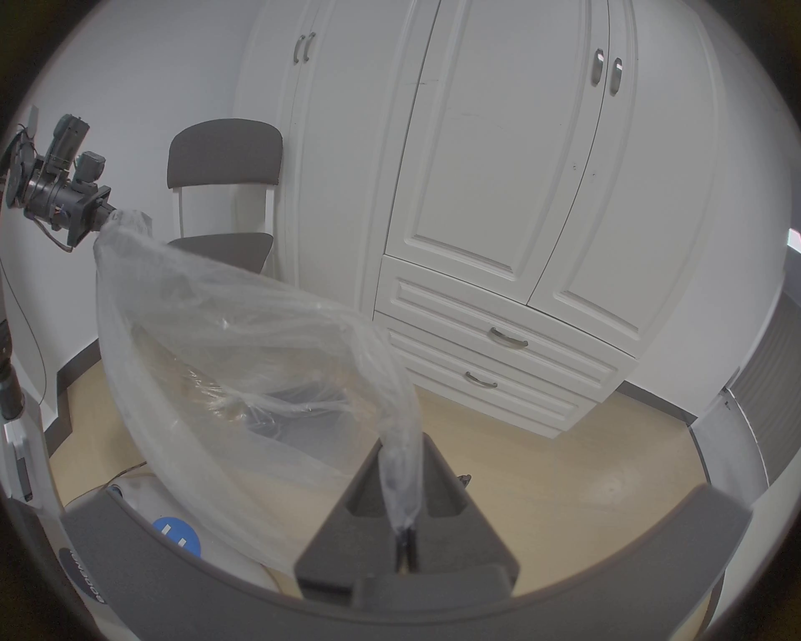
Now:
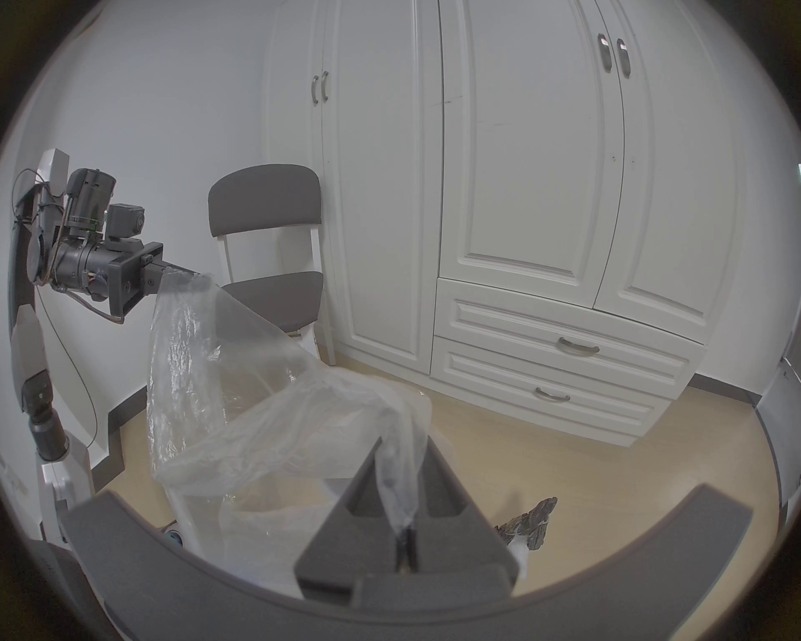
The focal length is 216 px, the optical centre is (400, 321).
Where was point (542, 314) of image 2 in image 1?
[478, 303]
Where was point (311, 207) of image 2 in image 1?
[270, 167]
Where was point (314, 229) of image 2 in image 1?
[270, 190]
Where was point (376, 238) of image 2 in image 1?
[330, 207]
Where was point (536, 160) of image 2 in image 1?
[496, 155]
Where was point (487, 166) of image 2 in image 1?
[447, 153]
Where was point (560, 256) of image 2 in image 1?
[502, 251]
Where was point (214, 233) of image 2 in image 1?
[170, 184]
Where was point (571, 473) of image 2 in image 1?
[494, 455]
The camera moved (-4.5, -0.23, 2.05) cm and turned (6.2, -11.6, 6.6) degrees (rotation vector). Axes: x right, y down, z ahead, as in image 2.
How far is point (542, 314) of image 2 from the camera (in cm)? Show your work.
In image 1: (478, 303)
Lens distortion: too large to triangulate
Depth by eye: about 47.2 cm
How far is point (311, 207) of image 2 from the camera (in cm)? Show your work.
In image 1: (270, 167)
Lens distortion: too large to triangulate
Depth by eye: about 61.1 cm
